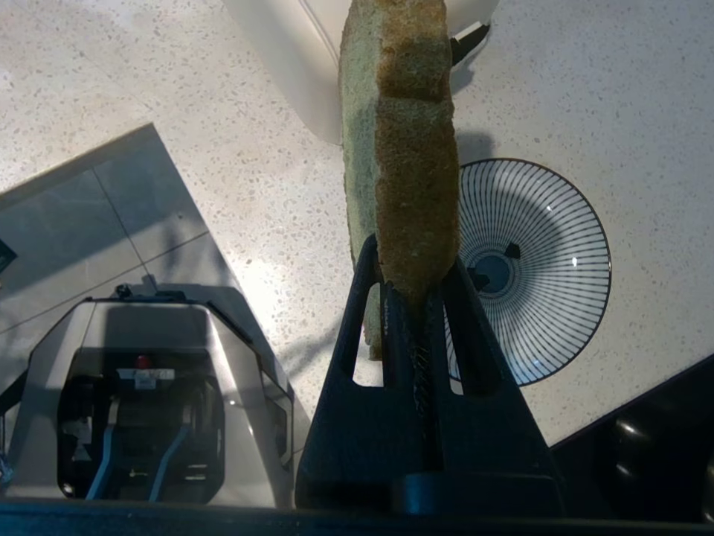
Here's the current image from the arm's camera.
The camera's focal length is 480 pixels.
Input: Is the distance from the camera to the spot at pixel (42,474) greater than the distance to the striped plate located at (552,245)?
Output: yep
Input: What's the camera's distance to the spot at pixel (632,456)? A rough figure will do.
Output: 42 centimetres or so.
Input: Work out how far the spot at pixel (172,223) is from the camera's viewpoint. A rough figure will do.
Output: It's 122 centimetres away.
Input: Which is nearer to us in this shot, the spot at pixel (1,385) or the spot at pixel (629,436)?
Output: The closer one is the spot at pixel (629,436).
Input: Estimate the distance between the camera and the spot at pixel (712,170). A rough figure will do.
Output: Roughly 41 centimetres from the viewpoint.
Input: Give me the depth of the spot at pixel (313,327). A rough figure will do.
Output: Approximately 38 centimetres.
